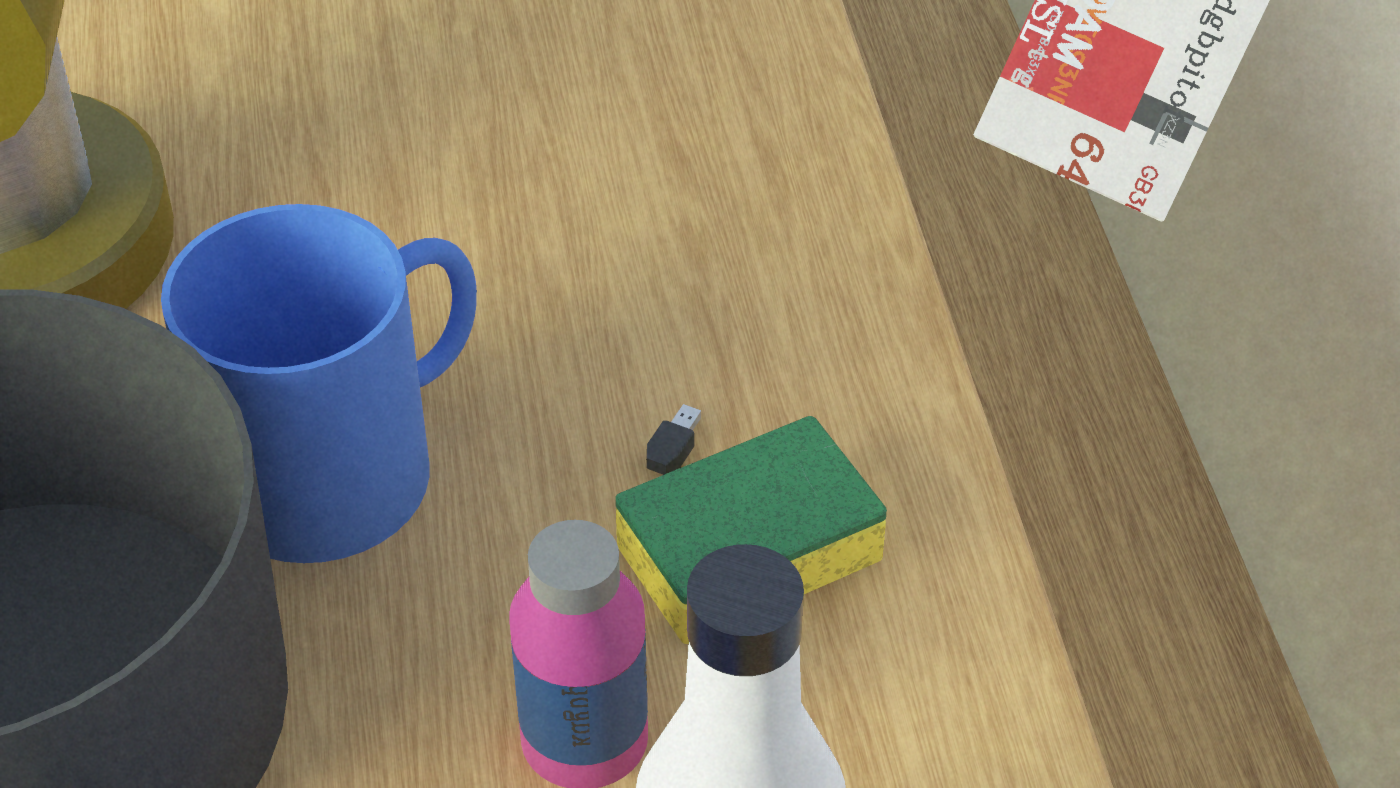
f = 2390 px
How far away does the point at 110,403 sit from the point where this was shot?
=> 34.7 in.
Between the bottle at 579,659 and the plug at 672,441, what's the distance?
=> 6.7 in.
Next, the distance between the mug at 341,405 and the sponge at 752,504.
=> 6.2 in.
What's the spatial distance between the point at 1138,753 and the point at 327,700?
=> 33.3 in.
